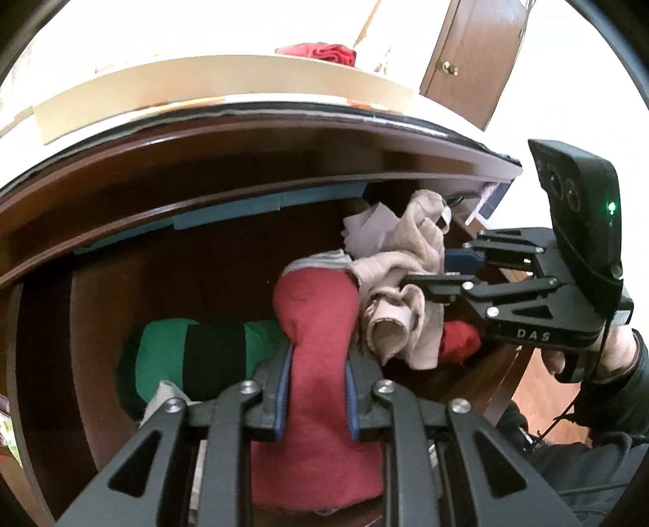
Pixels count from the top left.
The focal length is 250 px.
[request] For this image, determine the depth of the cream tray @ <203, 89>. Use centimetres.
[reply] 9.7cm
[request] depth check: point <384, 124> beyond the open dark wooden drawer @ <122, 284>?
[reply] No
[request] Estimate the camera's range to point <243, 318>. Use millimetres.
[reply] 182mm
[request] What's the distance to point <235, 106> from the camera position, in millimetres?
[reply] 91mm
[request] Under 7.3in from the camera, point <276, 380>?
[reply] Yes
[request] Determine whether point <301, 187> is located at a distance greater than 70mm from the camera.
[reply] Yes
